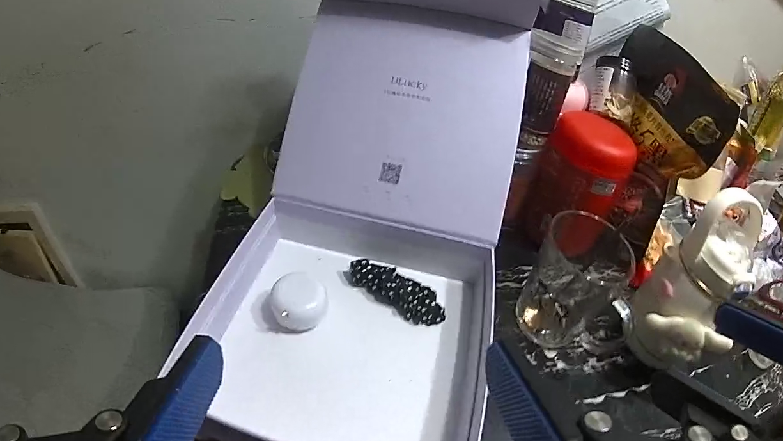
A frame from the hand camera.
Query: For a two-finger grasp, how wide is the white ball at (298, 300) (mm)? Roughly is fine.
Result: 51 millimetres
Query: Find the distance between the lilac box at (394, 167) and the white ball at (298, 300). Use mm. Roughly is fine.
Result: 151 millimetres
